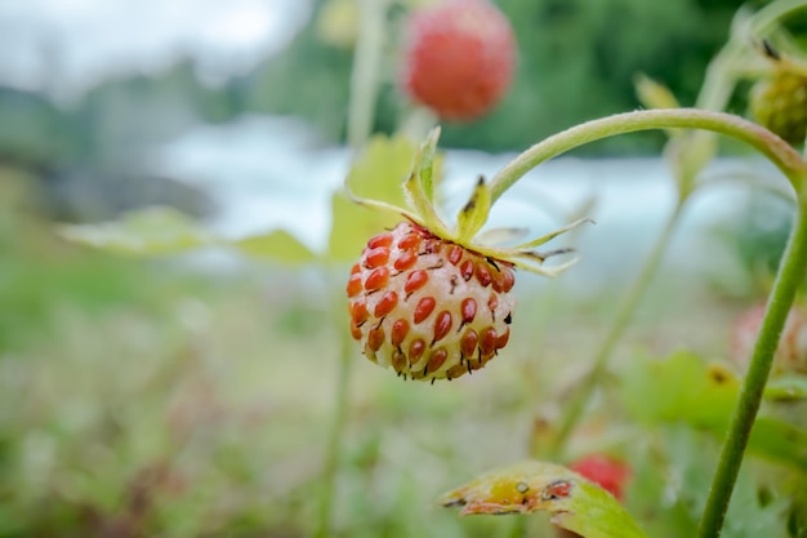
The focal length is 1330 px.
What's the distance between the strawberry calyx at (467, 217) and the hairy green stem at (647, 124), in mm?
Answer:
15 millimeters
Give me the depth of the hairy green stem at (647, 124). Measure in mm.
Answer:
101 millimeters
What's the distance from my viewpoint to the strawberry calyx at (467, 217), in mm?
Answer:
104 millimeters
